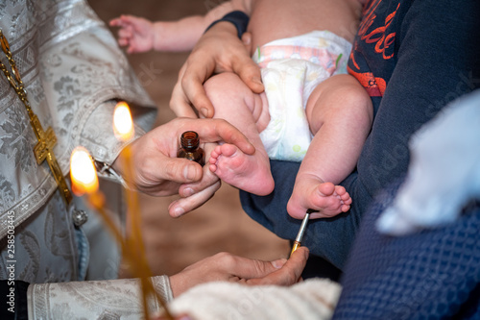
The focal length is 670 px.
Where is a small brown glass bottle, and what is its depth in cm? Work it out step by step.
Pixel: (191, 148)
Endpoints: (184, 132), (202, 165)
Apparent size = √((202 − 184)² + (165 − 132)²) = 38 px
Actual size ≈ 4.3 cm
Distance from the camera = focal length × actual size ÷ apparent size = 670 × 4.3 ÷ 38 = 75.8 cm
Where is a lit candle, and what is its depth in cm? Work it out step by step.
Pixel: (134, 207)
Endpoints: (117, 103), (148, 316)
Apparent size = √((148 − 117)² + (316 − 103)²) = 215 px
Actual size ≈ 17.5 cm
Distance from the camera = focal length × actual size ÷ apparent size = 670 × 17.5 ÷ 215 = 54.5 cm
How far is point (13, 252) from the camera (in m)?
0.796
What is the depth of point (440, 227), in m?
0.525
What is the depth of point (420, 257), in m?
0.532
